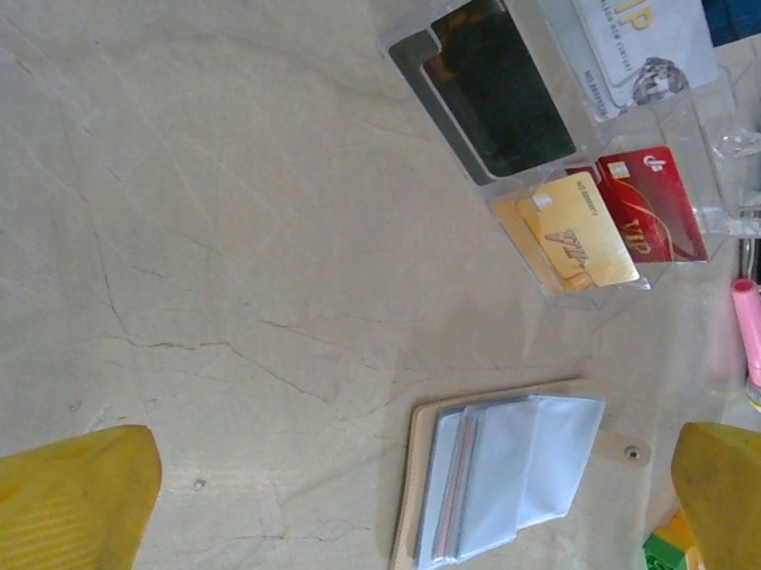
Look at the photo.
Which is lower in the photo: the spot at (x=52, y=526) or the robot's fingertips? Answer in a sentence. The spot at (x=52, y=526) is lower in the photo.
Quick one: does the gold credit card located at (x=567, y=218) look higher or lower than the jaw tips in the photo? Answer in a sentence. In the photo, the gold credit card located at (x=567, y=218) appears higher than the jaw tips.
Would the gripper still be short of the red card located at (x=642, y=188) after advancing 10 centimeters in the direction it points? Yes.
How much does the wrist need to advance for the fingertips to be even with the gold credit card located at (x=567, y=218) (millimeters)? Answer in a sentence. Measured along the approach axis, the fingertips are short of the gold credit card located at (x=567, y=218) by 186 millimeters.
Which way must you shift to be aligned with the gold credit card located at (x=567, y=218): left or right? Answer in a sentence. To center on the gold credit card located at (x=567, y=218), the arm must translate right.
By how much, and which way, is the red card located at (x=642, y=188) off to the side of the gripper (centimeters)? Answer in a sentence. The lateral shift required before the jaws line up with the red card located at (x=642, y=188) is 12.0 centimeters to the right.
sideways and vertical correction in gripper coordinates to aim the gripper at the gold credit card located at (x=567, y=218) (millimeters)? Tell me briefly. It's 83 millimeters to the right and 28 millimeters down.
